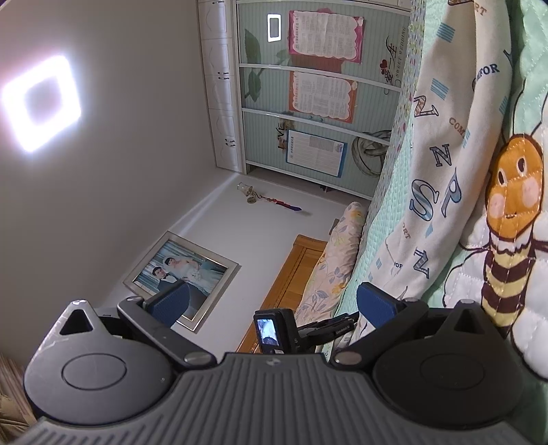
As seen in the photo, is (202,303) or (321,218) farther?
(321,218)

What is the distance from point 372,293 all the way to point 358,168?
2593 mm

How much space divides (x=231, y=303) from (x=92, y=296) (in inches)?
55.14

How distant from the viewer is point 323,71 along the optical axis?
1.959 metres

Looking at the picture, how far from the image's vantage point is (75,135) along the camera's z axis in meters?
1.388

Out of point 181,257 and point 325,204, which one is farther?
point 325,204

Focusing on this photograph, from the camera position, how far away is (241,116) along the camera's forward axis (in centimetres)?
265.5

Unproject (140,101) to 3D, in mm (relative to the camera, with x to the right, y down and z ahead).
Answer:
(-1190, -1072, 1848)

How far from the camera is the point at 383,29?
4.756 ft

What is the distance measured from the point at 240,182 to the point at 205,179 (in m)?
0.505

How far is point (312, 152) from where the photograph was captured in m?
2.618

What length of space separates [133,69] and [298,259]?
2190mm

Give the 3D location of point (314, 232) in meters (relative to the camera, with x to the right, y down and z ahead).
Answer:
(0.399, 0.096, 2.585)

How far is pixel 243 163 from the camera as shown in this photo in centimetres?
311.5

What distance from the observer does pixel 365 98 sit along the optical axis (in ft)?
6.474

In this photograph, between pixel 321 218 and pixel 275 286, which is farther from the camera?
pixel 321 218

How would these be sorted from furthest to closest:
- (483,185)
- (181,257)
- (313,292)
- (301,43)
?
(181,257), (301,43), (313,292), (483,185)

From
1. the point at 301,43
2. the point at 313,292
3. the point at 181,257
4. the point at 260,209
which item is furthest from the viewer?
the point at 260,209

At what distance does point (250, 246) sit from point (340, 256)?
1.150 metres

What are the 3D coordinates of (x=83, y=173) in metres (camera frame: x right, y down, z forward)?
(-1.514, -0.394, 1.577)

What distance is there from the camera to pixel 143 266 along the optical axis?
2.260m

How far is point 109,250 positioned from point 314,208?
7.180ft

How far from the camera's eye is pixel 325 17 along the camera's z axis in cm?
157.7
